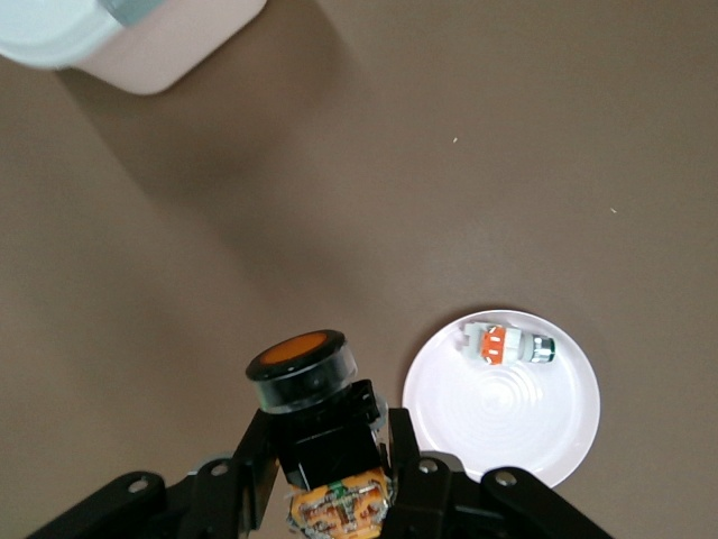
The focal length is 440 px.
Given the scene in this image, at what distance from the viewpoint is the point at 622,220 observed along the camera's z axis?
0.41 metres

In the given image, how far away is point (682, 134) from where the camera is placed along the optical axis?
409 mm

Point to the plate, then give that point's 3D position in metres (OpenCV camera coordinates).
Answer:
[505,421], at (0.141, 0.148, 0.424)

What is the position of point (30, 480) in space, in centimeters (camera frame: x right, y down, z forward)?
(-35.7, 22.5, 46.5)

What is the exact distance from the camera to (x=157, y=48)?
1.178 ft

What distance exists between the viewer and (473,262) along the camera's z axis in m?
0.43

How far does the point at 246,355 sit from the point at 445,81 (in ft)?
1.11

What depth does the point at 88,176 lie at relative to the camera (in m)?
0.45

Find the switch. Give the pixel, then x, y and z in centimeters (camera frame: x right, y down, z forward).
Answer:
(303, 366), at (-1.7, 2.9, 13.0)

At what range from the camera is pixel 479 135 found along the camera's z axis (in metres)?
0.42

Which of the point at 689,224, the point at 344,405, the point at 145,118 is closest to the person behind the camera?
the point at 344,405

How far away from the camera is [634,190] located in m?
0.41

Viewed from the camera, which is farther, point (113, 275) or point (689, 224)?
point (113, 275)

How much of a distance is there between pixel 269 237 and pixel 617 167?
346mm

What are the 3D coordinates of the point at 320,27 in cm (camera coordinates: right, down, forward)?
(-4.1, -24.2, 42.9)

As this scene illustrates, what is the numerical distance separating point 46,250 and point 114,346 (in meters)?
0.12

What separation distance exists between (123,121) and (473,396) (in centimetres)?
45.2

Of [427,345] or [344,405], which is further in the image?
[427,345]

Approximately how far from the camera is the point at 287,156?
0.43 metres
